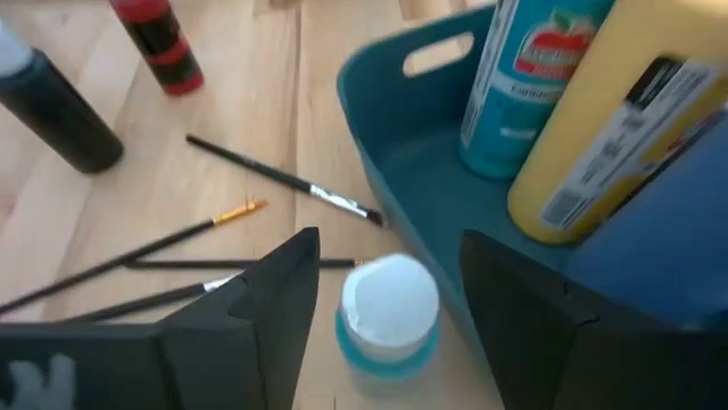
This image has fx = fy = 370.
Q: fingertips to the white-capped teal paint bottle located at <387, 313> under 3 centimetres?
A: yes
